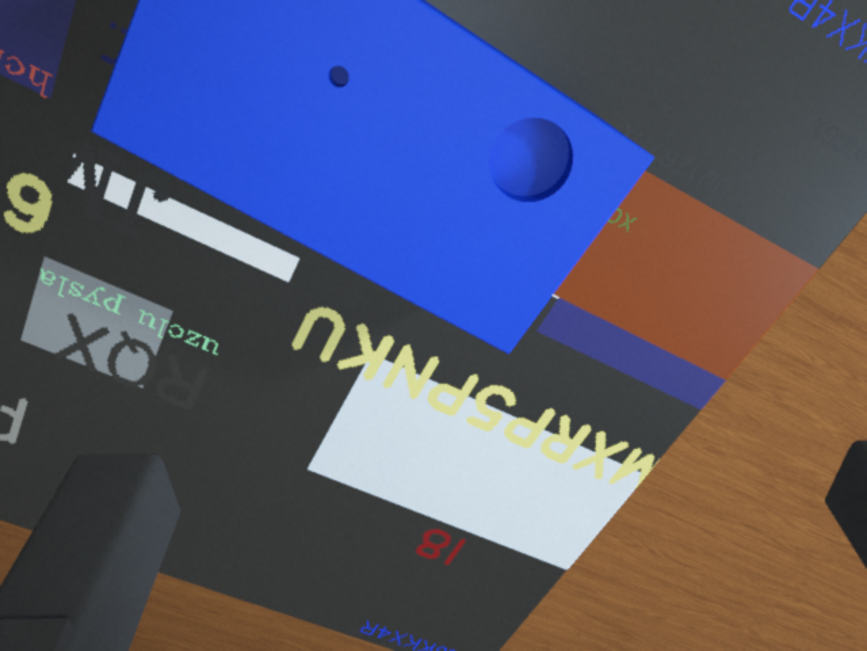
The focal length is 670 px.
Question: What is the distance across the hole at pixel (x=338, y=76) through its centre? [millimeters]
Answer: 5

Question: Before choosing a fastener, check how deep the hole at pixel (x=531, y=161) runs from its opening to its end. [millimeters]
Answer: 6

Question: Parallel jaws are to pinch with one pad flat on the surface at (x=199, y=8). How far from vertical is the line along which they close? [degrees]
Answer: 0

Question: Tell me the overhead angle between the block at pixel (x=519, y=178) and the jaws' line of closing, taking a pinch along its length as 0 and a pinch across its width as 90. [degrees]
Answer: 32

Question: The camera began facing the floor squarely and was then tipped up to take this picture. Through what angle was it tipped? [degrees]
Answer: 27

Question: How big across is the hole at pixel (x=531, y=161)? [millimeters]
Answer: 21

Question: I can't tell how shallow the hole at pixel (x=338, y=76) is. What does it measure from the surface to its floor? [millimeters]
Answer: 6

